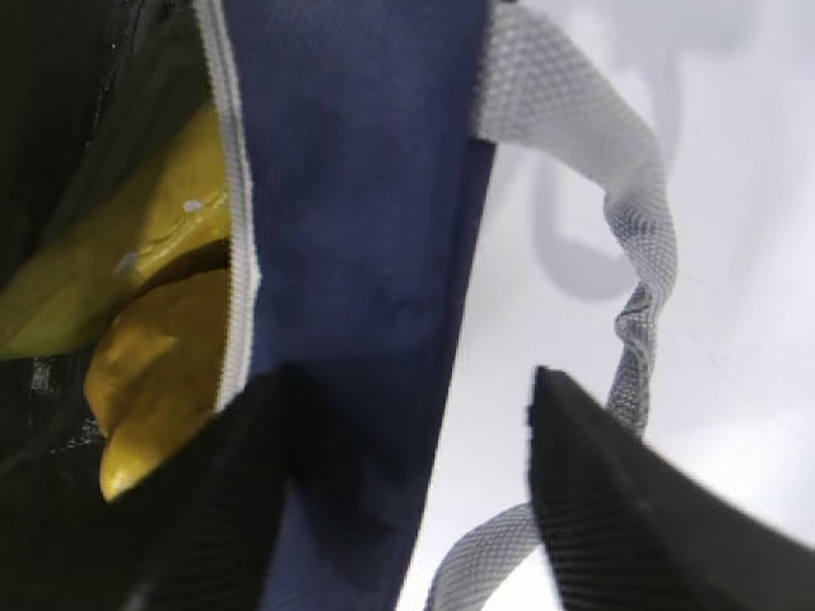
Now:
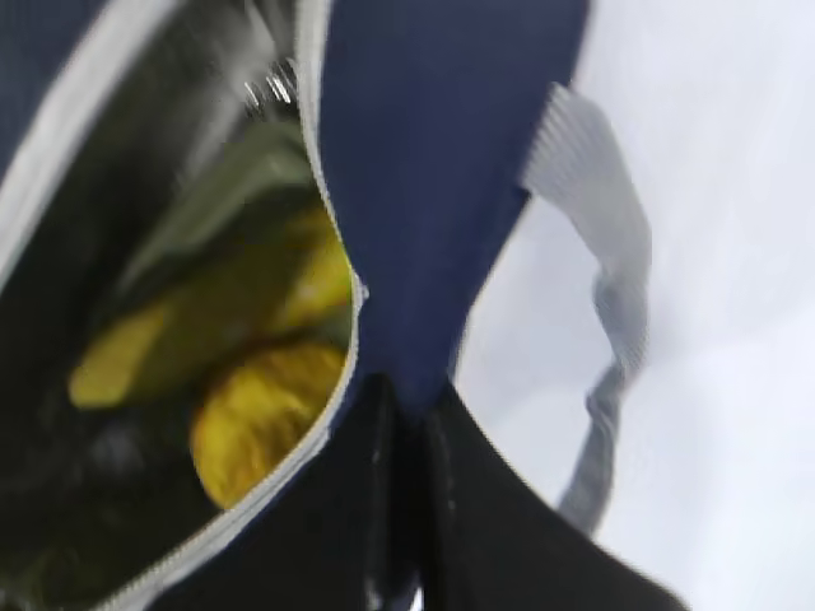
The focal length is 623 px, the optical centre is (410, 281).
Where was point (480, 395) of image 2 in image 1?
out of view
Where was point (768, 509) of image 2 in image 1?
out of view
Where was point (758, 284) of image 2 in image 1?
out of view
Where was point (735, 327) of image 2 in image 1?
out of view
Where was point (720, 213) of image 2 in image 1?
out of view
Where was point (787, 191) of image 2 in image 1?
out of view
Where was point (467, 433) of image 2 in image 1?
on the gripper
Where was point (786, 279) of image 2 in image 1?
out of view
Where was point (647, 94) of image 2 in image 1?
out of view
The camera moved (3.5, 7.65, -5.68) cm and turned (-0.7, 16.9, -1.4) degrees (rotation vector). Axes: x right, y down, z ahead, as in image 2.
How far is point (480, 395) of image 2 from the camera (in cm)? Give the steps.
Match in image 1: out of view, so can't triangulate
Depth by eye ≈ 33.3 cm
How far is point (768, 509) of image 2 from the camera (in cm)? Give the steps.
Match in image 1: out of view, so can't triangulate
Depth by eye ≈ 33.3 cm
